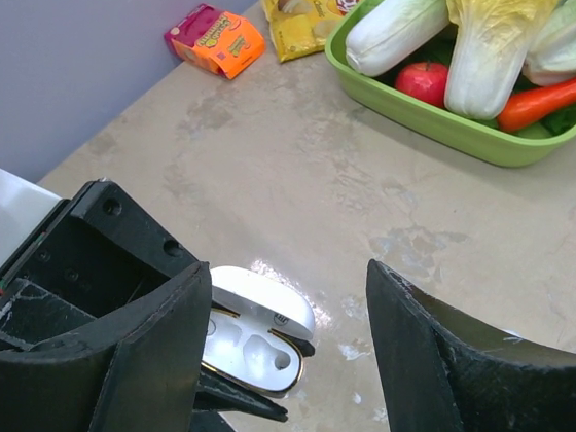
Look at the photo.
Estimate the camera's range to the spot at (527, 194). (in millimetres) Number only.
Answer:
498
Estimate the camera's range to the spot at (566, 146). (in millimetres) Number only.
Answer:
523
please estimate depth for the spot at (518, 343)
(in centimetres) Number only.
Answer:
7.5
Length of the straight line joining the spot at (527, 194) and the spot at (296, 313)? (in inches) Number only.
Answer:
17.9
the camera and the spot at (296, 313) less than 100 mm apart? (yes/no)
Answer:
no
